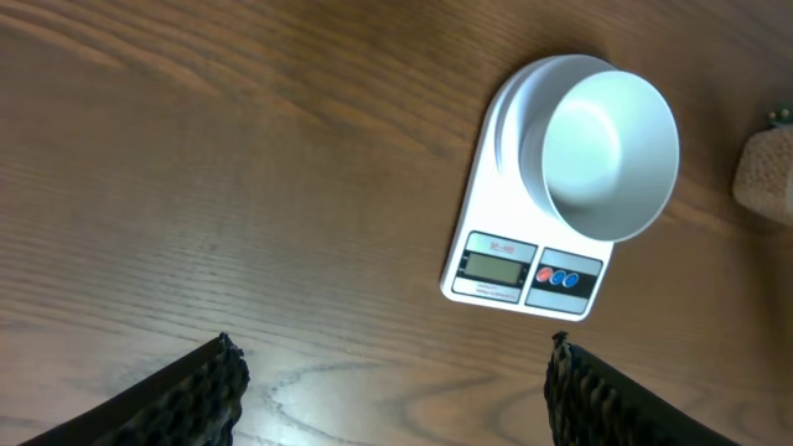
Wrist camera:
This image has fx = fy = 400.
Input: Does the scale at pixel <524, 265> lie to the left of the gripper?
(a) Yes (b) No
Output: b
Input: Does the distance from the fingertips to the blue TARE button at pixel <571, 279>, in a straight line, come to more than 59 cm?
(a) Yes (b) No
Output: b
